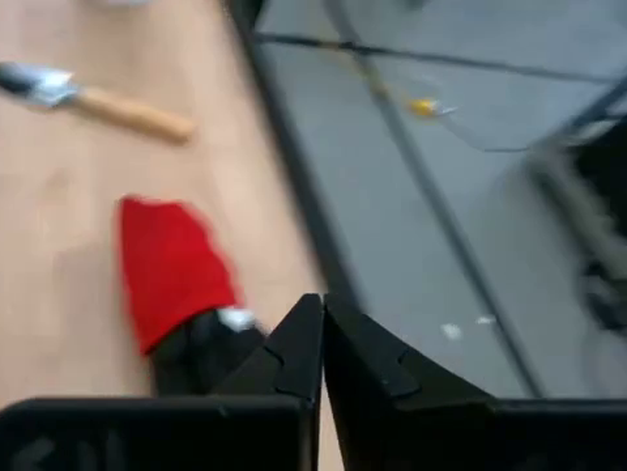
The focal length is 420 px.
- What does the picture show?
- A blurry view past a dark gripper of a pale wooden surface holding a red and black item and a wooden-handled tool, with a grey floor beside it.
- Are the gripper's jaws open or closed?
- Closed at the tips
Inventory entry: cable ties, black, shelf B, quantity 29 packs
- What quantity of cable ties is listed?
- 29 packs
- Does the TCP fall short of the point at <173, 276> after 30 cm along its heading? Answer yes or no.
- No
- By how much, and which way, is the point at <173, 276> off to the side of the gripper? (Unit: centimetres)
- 7.3 cm to the left
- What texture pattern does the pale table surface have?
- Woodgrain
